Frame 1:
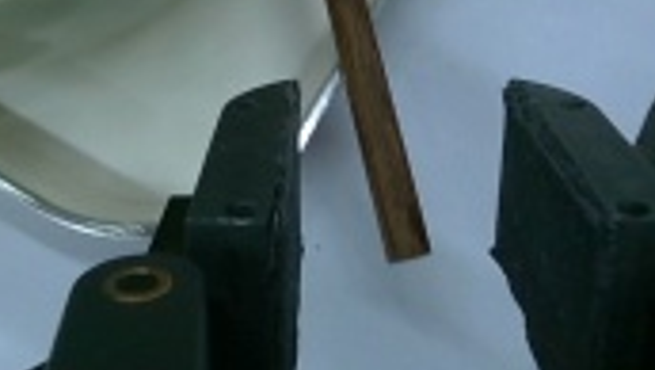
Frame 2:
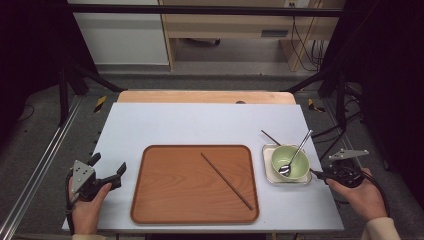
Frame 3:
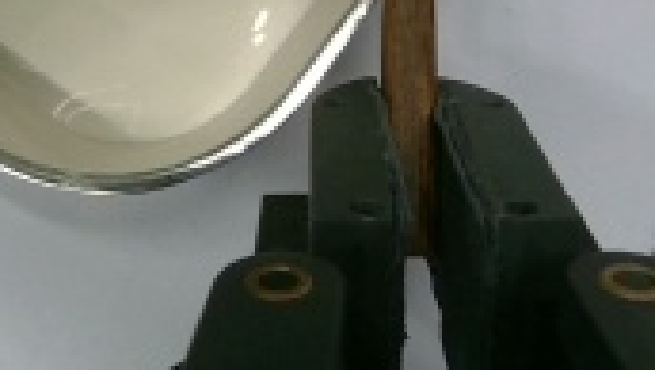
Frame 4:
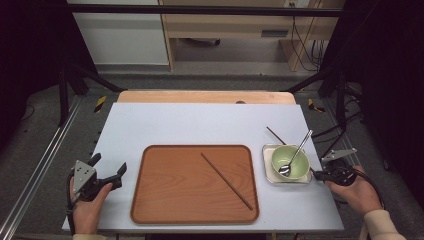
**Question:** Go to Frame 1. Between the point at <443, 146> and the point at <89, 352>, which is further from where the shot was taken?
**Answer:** the point at <443, 146>

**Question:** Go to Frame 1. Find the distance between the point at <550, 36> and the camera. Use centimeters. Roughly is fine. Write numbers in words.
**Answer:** sixteen centimetres

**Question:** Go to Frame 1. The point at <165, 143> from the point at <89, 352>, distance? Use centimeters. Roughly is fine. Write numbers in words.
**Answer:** nine centimetres

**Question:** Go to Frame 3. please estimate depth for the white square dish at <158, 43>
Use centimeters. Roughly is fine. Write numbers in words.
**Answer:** twelve centimetres

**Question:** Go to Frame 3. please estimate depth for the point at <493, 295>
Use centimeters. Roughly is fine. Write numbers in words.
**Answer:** eight centimetres

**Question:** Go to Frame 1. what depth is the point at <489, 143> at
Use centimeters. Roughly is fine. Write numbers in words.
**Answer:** sixteen centimetres

